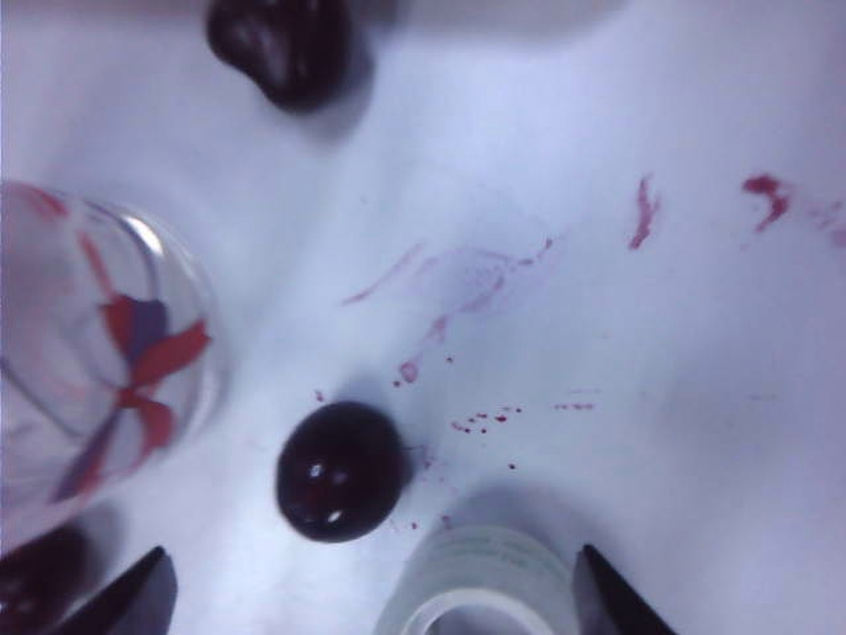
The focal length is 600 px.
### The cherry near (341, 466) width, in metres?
approx. 0.027 m

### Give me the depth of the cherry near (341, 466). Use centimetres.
approx. 12.4 cm

